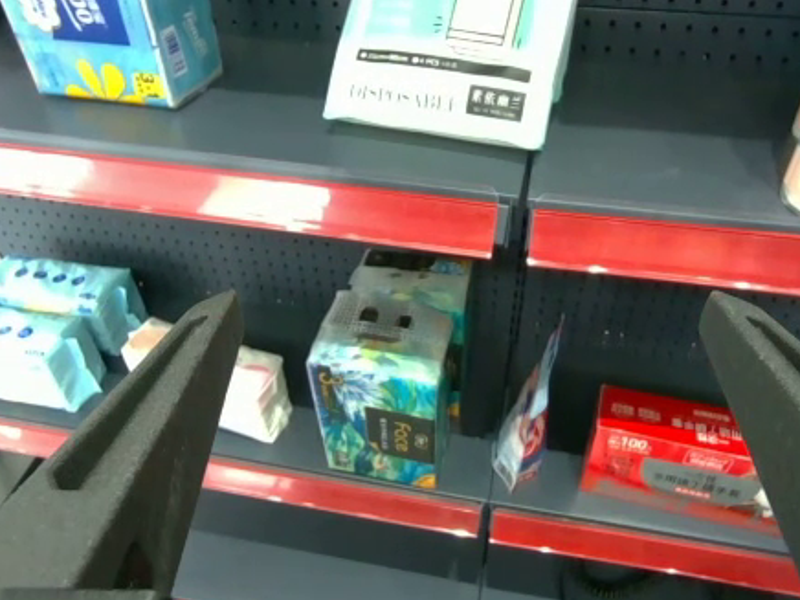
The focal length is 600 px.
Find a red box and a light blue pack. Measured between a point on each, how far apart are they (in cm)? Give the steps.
Red box: at (670, 448), depth ≈ 63.2 cm
Light blue pack: at (0, 353), depth ≈ 73.2 cm
Offset in the image plane ≈ 78.6 cm
Depth offset = 73.2 − 63.2 = 10.0 cm
Distance = √(offset in the image plane² + depth offset²) = √(78.6² + 10.0²) = 79.2 cm
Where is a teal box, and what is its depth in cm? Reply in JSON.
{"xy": [114, 48], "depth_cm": 48.9}
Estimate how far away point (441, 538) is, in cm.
104.2
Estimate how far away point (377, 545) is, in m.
1.033
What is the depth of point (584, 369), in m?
0.832
